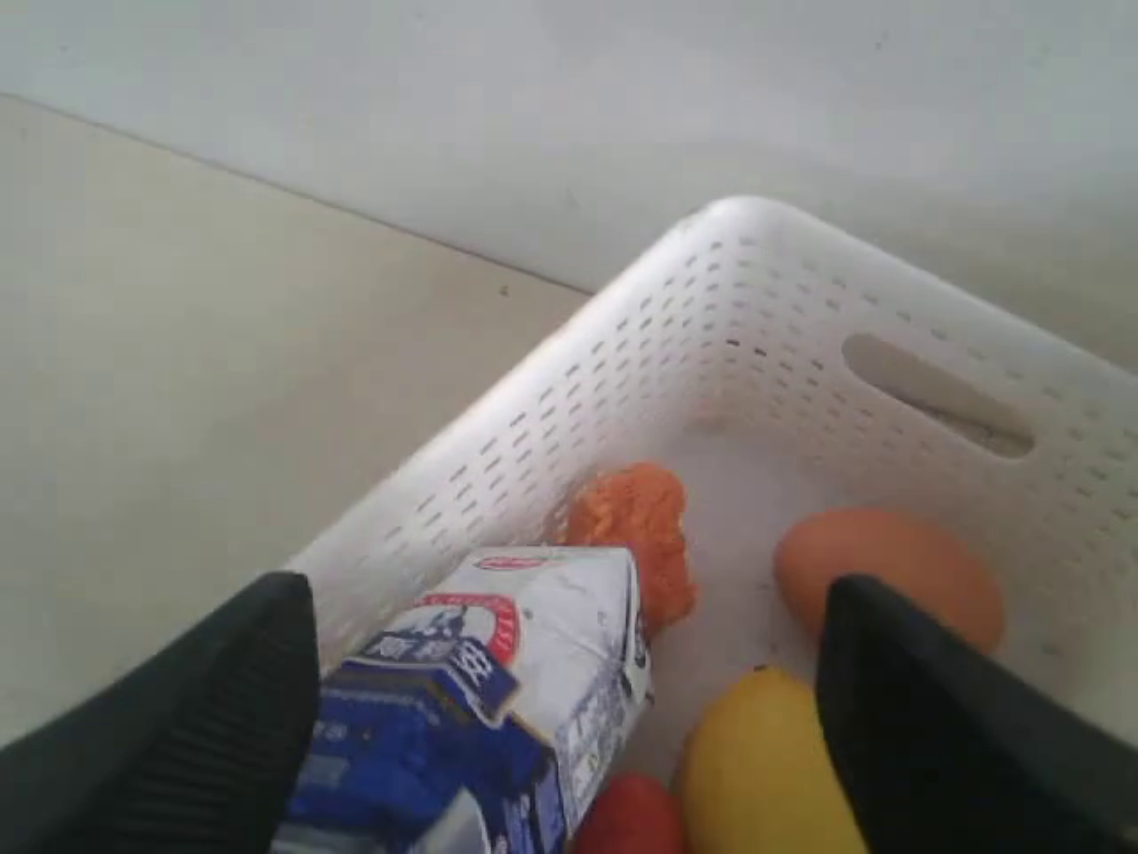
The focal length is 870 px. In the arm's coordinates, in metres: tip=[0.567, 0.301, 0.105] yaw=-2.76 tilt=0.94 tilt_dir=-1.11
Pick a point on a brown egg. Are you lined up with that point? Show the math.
Brown egg: at (902, 550)
Where the gripper would land if it went straight down: (599, 743)
Error right in the picture ≈ 0.079 m
Error up in the picture ≈ 0.055 m
Picture right, in the arm's axes = (cos(yaw), sin(yaw)) = (cos(-2.76), sin(-2.76)) = (-0.928, -0.372)
Picture up, in the arm's axes = (-sin(yaw), cos(yaw)) = (0.372, -0.928)
Move = error right × picture right + error up × picture up = 0.079 × (-0.928, -0.372) + 0.055 × (0.372, -0.928) = (-0.053, -0.080) m
Target = tip + move = (0.567, 0.301) + (-0.053, -0.080) = (0.514, 0.221) m
Length of the move = √((-0.053)² + (-0.080)²) = 0.096 m
Lined up (within 0.02 m)? 0.096 ≥ 0.02, so no
